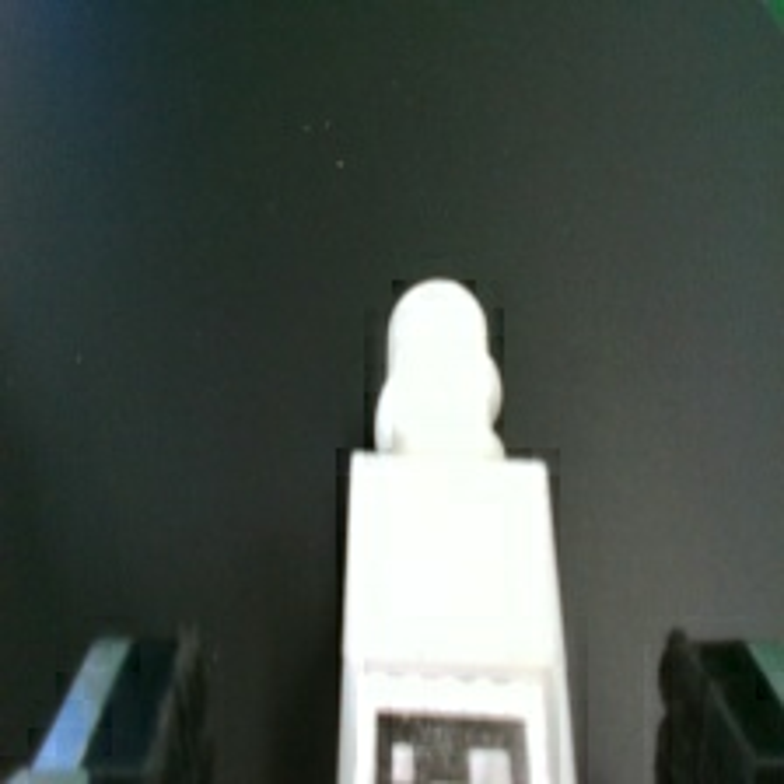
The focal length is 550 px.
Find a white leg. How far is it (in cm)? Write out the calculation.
Pixel: (453, 579)
Endpoints: (348, 532), (554, 532)
Apparent size = 554 − 348 = 206 px
Actual size ≈ 3.0 cm
Distance from the camera = focal length × actual size / apparent size = 550 × 3.0 / 206 = 8.0 cm
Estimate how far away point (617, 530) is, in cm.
11.8
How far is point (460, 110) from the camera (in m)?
0.161
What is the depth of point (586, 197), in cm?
15.1
